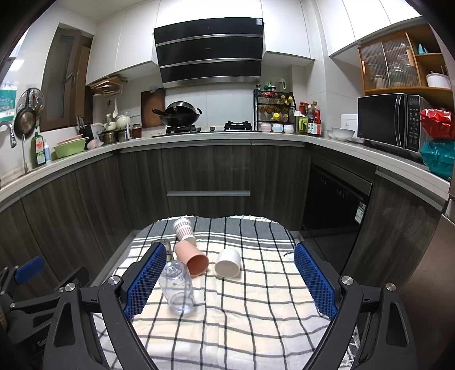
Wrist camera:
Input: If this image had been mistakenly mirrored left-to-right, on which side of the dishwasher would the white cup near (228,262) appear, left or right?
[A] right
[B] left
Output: A
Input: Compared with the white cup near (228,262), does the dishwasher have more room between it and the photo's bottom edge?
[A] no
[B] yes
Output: B
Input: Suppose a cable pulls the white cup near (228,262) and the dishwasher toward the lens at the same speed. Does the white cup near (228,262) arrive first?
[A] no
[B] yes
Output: B
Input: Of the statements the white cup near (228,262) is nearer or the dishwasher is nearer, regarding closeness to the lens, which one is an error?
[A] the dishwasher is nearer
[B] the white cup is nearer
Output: A
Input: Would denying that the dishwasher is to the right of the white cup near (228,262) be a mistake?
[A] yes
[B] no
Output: A
